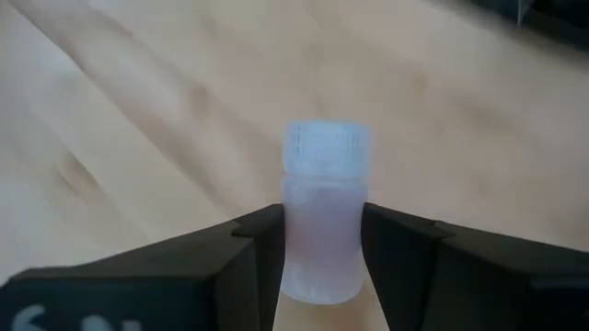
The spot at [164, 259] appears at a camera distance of 4 centimetres.
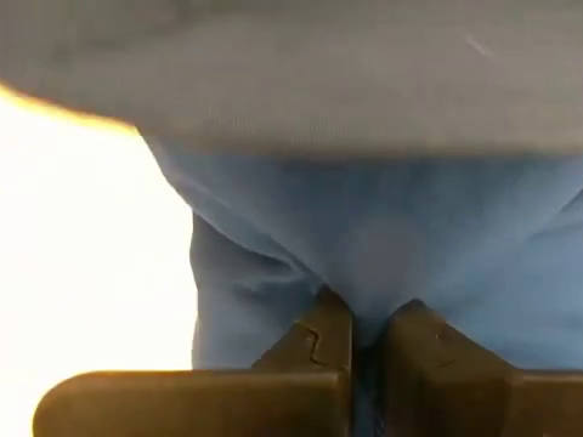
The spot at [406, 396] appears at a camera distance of 7 centimetres.
